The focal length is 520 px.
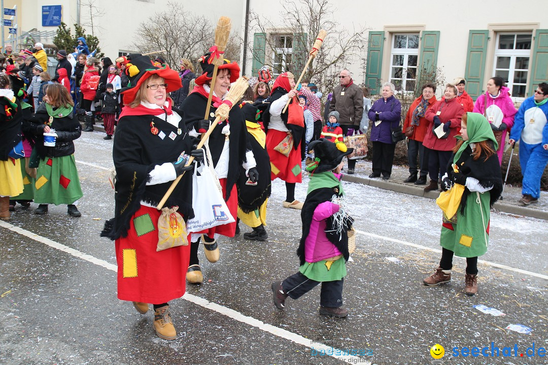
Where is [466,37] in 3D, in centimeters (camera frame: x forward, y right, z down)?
(1562, 581, -437)

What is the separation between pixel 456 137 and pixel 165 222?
129 inches

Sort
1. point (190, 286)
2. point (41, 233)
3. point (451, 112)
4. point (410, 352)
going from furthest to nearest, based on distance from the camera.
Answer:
point (451, 112) > point (41, 233) > point (190, 286) > point (410, 352)

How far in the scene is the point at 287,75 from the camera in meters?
7.53

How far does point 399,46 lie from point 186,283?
14.4m

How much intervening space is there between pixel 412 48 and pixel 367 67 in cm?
160

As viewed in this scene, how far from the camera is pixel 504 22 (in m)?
15.0

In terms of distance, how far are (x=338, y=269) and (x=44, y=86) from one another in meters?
4.92

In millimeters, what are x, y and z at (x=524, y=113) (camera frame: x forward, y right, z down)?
(9094, 4409, -1217)

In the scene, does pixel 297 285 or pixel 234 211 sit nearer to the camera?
pixel 297 285

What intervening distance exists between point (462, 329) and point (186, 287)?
2.42 meters

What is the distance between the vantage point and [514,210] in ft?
28.4

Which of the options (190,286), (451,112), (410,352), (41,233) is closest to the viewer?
(410,352)

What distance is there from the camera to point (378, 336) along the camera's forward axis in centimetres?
403

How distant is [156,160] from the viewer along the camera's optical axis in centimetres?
366

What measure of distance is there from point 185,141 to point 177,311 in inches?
56.1

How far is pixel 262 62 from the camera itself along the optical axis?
19578 millimetres

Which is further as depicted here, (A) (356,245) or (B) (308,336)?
(A) (356,245)

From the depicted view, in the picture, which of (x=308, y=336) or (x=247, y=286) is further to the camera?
(x=247, y=286)

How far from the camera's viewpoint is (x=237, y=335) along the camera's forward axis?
392 cm

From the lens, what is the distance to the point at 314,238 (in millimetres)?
4035

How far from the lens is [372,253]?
19.8 ft

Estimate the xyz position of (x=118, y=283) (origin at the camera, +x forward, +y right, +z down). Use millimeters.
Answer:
(3641, -1090, 712)
